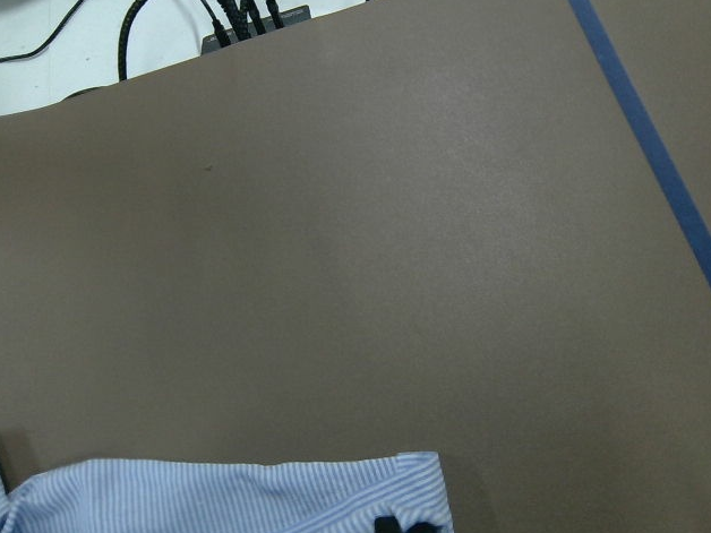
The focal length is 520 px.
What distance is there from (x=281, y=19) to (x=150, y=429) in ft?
1.026

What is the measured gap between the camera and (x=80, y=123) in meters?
0.314

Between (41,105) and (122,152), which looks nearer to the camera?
(122,152)

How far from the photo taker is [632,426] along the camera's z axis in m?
0.209

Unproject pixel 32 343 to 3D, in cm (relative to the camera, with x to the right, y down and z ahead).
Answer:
(-16.6, 3.9, 26.8)

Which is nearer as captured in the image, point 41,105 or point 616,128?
point 616,128

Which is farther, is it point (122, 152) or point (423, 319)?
point (122, 152)

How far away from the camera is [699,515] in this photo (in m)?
0.194

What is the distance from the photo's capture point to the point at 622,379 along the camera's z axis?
216 mm

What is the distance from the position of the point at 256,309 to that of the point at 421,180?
10.4cm

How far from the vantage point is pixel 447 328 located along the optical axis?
0.773 feet

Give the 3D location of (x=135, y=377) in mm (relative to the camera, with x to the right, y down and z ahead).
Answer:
(-106, 53, 252)

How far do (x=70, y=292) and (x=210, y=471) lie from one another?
0.409 feet

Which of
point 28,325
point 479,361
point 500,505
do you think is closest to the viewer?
point 500,505

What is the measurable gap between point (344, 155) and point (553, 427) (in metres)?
0.164

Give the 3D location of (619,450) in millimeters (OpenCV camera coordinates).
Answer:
(104, 73, 206)

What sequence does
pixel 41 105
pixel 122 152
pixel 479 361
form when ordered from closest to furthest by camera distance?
pixel 479 361, pixel 122 152, pixel 41 105

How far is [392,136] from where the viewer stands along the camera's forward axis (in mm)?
276

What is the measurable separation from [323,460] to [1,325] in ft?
0.614

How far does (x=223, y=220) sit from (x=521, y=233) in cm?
15.0

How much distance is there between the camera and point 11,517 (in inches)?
8.88

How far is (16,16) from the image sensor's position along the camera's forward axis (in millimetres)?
521

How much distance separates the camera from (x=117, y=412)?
248mm
